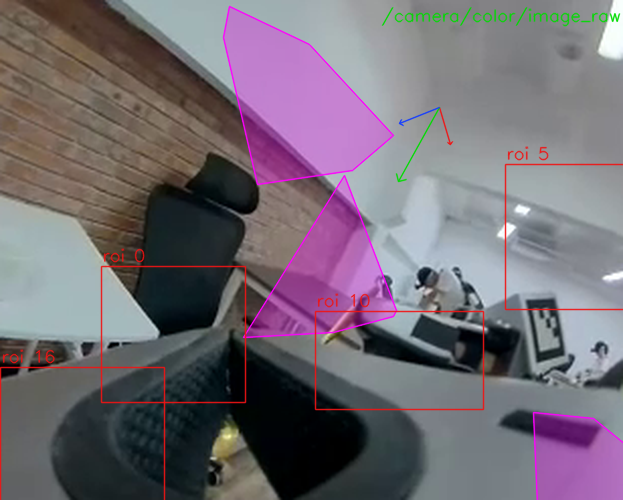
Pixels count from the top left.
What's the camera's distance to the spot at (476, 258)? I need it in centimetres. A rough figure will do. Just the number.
671
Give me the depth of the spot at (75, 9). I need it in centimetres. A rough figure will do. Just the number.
53
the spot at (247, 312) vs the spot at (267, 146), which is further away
spot at (247, 312)
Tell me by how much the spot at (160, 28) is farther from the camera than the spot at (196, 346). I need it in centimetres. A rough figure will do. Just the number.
58
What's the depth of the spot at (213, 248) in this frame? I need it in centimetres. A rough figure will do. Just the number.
125
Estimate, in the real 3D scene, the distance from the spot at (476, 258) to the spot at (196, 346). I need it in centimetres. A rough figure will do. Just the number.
754
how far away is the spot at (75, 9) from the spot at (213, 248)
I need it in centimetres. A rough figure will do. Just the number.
103
